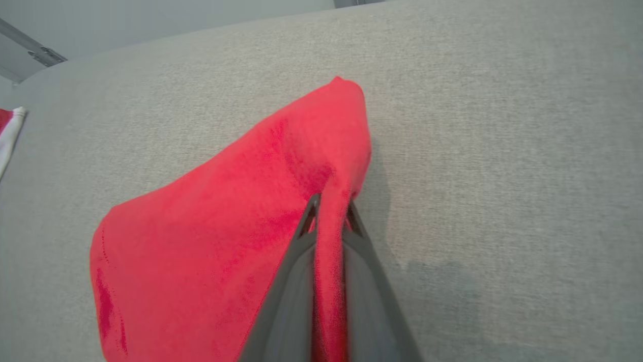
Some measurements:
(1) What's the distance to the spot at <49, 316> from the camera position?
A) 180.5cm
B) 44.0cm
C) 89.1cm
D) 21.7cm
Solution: D
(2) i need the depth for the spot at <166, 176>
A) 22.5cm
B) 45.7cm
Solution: A
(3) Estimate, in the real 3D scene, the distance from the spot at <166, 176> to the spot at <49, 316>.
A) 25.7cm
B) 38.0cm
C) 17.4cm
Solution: C
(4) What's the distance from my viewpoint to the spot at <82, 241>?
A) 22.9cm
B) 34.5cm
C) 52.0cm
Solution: A
